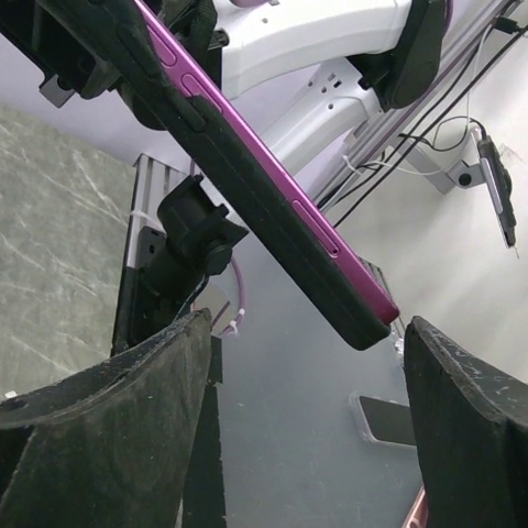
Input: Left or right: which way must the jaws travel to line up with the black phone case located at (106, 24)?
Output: left
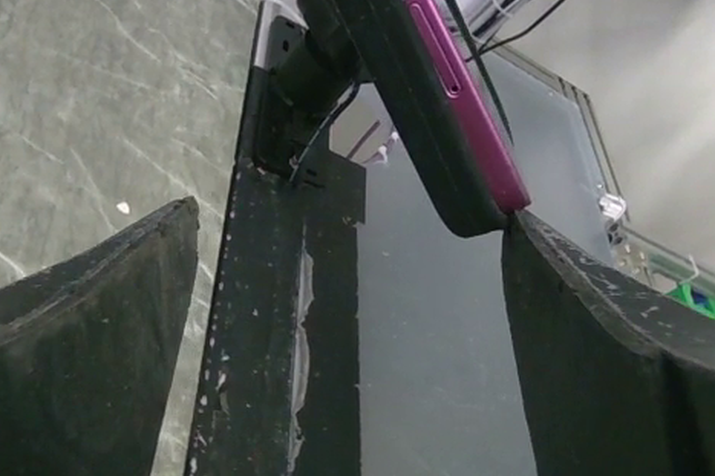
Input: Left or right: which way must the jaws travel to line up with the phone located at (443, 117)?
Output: right
